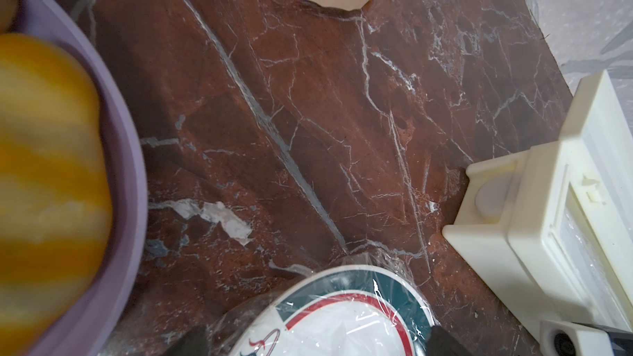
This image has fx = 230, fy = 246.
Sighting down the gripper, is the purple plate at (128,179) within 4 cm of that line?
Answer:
nope
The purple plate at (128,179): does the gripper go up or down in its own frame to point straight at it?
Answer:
up
